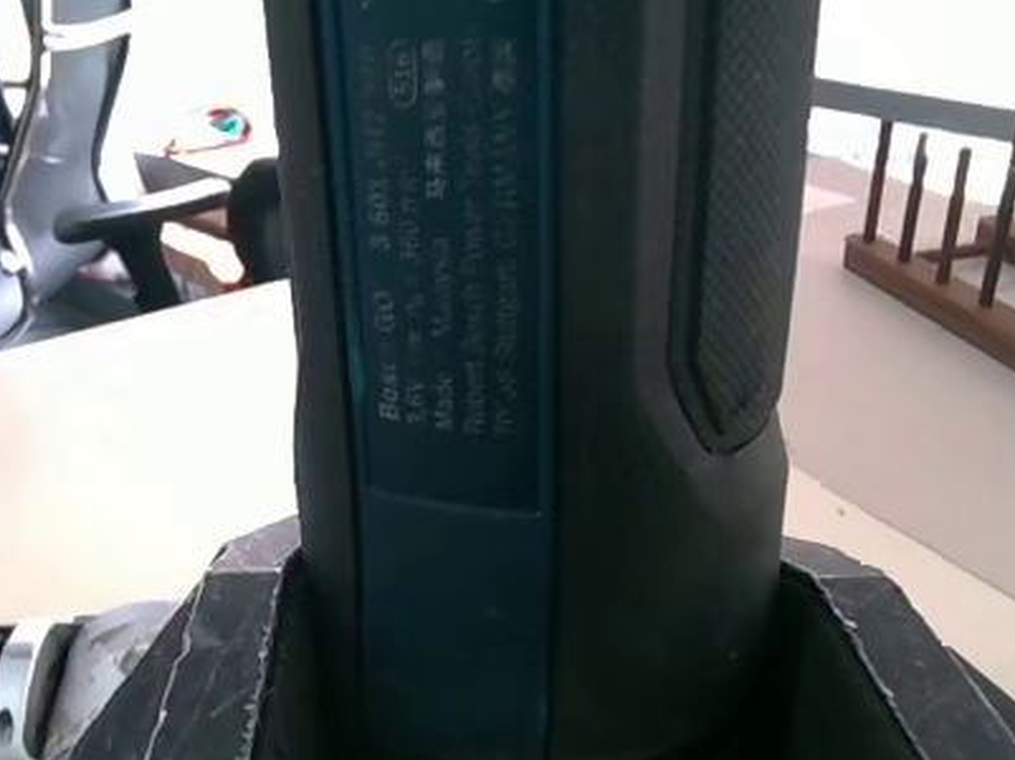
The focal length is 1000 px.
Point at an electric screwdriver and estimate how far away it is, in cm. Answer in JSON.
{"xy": [542, 39], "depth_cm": 5.6}
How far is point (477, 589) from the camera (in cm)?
6.8
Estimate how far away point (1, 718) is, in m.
0.254
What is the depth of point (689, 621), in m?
0.070
